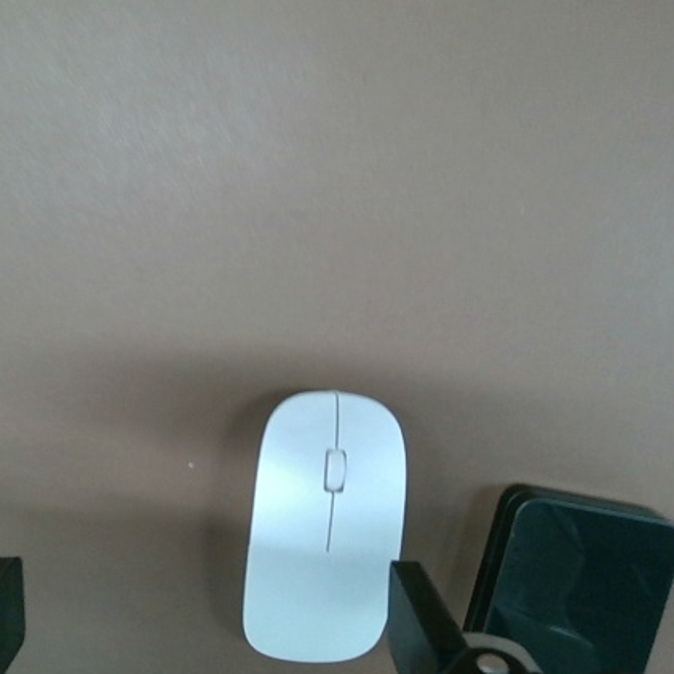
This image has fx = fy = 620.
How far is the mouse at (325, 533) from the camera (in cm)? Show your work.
Actual span ≈ 11.3 cm
Opposite edges: (311, 661), (342, 391)
Span in the image = sqrt((342 - 311)^2 + (661 - 391)^2) = 272 px
Depth = focal length * actual span / span in the image = 620 * 11.3 / 272 = 25.8 cm
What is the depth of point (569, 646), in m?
0.261
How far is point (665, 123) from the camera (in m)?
0.244
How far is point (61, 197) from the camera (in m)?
0.237
